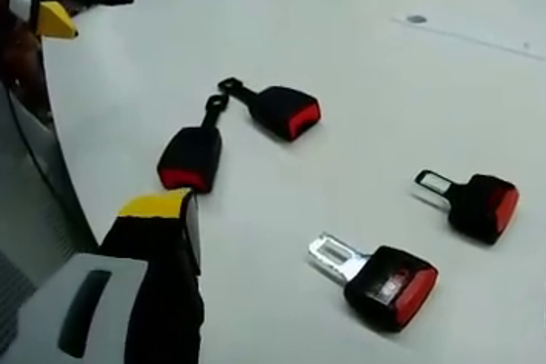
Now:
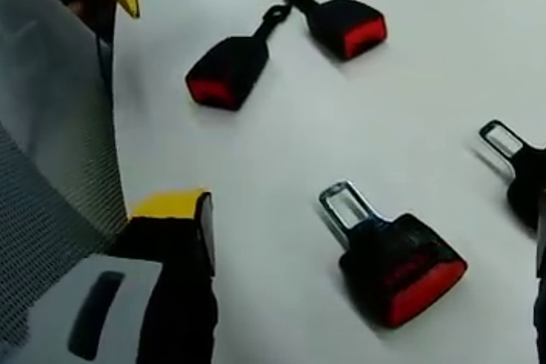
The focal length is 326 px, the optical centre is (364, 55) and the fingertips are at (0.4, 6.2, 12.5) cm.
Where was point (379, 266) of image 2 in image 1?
[375, 285]
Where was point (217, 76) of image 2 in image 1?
[186, 164]
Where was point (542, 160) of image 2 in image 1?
[468, 191]
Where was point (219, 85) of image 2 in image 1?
[189, 172]
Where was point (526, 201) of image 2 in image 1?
[469, 223]
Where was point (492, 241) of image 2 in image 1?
[448, 256]
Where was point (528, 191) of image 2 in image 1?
[465, 216]
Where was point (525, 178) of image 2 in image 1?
[458, 207]
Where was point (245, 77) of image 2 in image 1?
[210, 163]
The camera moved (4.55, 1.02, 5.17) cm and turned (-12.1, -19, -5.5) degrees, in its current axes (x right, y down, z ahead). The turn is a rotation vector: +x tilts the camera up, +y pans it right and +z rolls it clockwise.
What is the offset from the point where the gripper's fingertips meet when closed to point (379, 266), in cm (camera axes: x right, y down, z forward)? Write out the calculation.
Match in image 1: (375, 285)
Lens distortion: noticeable, but triangulation still works here
With the camera's turn undone = (375, 285) rotated by (12.1, 19, 5.5) degrees = (462, 208)
Shift in x = 462 − 379 = 83 px
Pixels from centre = 462 − 364 = 98 px
Depth = (focal length × move right − pixels from centre × move ahead) / shift = (326 × 4.55 − 98 × 5.17) / 83 = (1483.3 − 506.66) / 83 = 976.64 / 83 = 11.8 cm
Right of the camera ≈ 0.6 cm
Down from the camera ≈ 9.1 cm
Offset = (right, down, depth) − fingertips = (0.6, 9.1, 11.8) − (0.4, 6.2, 12.5) = (0.2, 2.9, -0.7) cm
Is that point where the fingertips would close? no
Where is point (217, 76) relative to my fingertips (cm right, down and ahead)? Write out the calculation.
Match in image 1: (186, 164)
Lens distortion: too large to triangulate
Depth ≈ 23.7 cm
Right of the camera ≈ -11.5 cm
Down from the camera ≈ 1.6 cm
Offset = (right, down, depth) − fingertips = (-11.5, 1.6, 23.7) − (0.4, 6.2, 12.5) = (-11.9, -4.6, 11.2) cm
Is that point where the fingertips would close? no
